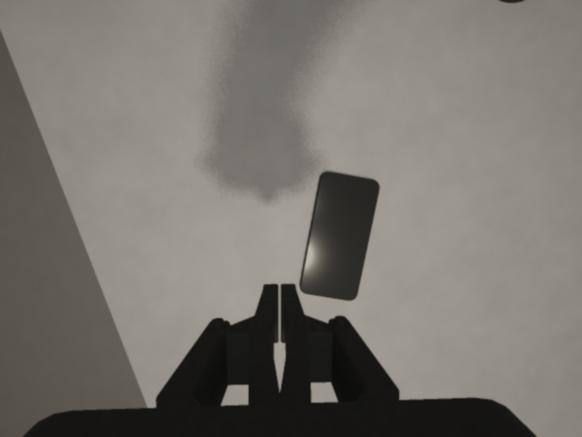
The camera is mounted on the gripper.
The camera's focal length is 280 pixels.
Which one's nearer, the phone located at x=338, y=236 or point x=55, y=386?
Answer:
the phone located at x=338, y=236
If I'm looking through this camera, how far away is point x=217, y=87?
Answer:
316 mm
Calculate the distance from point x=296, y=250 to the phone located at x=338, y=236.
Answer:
53 mm
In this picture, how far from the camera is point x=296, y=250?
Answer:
339 mm
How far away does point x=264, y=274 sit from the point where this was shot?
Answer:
341 mm
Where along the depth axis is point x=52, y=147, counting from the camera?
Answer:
318 mm
